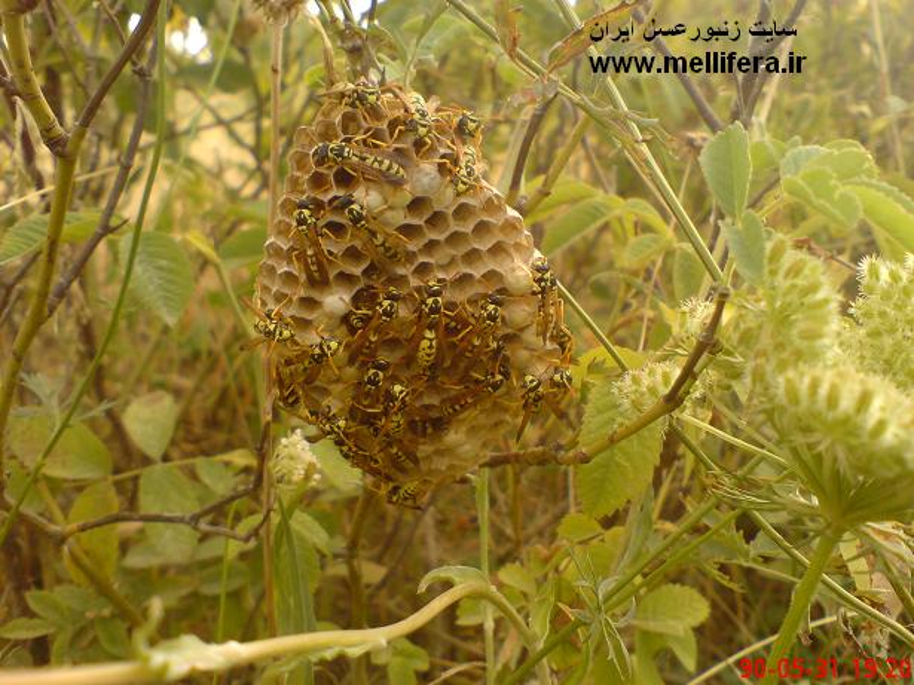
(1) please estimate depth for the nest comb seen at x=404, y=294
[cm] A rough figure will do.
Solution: 22
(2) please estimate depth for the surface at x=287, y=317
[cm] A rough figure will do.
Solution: 22
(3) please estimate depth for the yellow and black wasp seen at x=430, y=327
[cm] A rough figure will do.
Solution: 22
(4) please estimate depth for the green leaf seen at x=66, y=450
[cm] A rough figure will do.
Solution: 30
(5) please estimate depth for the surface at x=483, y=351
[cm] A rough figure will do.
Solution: 22
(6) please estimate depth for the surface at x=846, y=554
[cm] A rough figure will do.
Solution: 24
